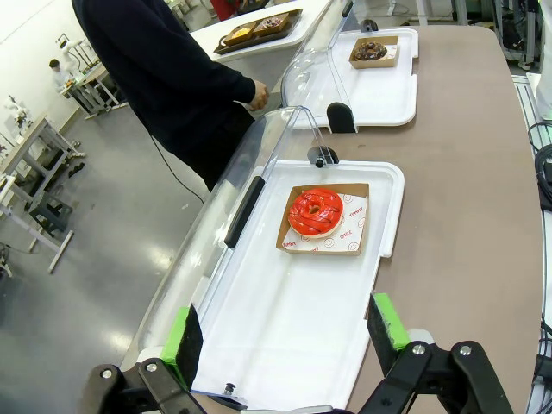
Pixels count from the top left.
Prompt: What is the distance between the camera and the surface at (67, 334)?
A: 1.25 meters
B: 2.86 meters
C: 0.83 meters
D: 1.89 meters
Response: D

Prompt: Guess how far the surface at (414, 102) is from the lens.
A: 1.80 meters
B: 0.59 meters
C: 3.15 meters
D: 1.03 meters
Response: B

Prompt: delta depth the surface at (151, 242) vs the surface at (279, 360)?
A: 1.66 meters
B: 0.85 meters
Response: A

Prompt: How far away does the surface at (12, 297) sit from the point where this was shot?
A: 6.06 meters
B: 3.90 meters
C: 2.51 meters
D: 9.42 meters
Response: C

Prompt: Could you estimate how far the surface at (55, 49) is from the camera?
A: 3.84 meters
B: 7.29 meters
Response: A

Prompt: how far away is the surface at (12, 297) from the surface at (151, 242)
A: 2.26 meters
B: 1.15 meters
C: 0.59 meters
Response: A

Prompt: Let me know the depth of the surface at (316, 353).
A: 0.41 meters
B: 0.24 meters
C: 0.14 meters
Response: A

